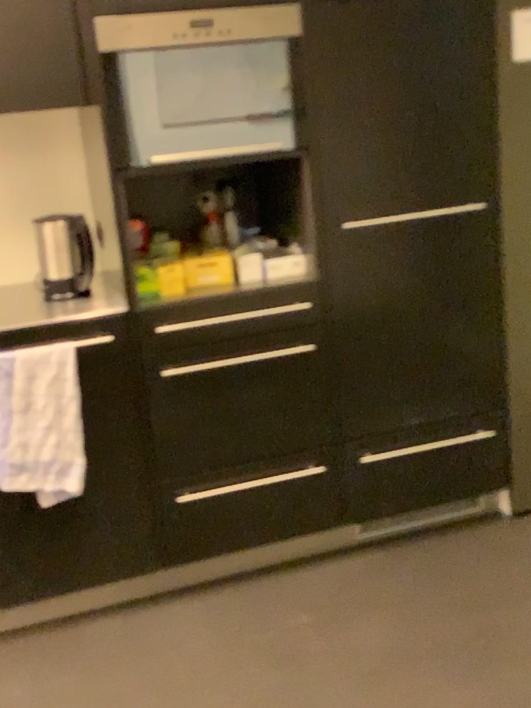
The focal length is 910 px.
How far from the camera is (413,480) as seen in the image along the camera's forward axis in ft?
9.35

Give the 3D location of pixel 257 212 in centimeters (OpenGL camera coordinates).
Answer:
(-3, 44, -284)

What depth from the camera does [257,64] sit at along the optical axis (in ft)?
7.84

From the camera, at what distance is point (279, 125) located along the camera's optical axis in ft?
8.07

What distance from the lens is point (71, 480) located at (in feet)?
8.18

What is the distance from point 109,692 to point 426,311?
135cm

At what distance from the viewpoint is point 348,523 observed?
9.32ft

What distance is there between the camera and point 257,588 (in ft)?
8.92

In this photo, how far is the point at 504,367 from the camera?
283 cm

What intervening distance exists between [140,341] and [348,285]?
0.61m

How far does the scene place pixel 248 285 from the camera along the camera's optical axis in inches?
101

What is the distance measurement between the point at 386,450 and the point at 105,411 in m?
0.86

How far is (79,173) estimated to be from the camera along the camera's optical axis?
2.93 m

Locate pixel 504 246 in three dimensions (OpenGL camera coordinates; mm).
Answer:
(716, 322, -2721)

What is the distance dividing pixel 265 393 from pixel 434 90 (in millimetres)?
984

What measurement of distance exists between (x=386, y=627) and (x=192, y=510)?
628 mm

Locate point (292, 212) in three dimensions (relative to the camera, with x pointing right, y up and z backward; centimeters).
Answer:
(8, 43, -277)
